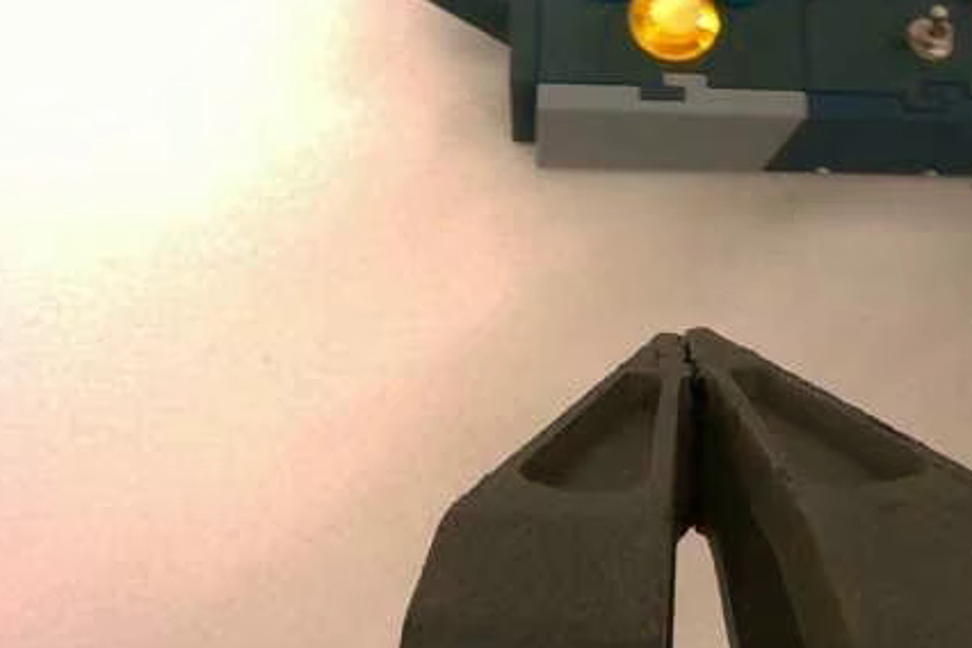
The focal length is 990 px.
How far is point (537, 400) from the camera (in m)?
0.415
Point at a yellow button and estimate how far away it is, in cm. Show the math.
Position in the image: (674, 12)
Opposite edges: (630, 21), (719, 21)
Size in pixels = 719 - 630 = 89 px
Physical size: about 3.3 cm
Distance = focal length * physical size / size in pixels = 990 * 3.3 / 89 = 36.7 cm
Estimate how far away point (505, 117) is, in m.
0.444
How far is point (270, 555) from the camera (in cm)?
39.1
